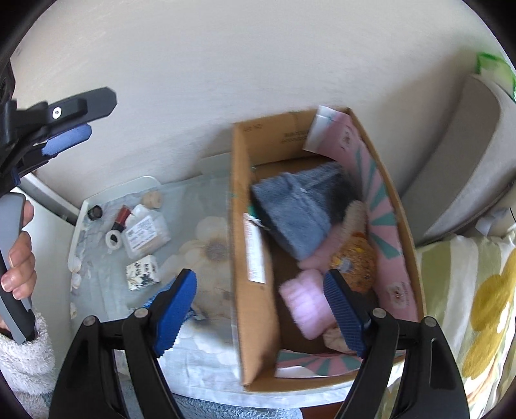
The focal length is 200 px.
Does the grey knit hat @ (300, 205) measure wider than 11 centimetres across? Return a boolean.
false

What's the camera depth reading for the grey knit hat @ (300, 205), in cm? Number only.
19.2

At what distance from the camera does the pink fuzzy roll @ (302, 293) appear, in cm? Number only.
18.2

